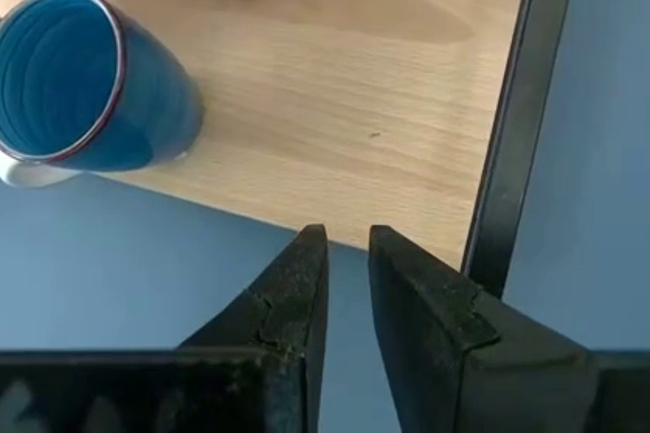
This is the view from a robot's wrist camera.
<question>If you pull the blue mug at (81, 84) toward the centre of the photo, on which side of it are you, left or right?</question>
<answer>right</answer>
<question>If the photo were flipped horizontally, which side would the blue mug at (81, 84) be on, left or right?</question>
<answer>right</answer>
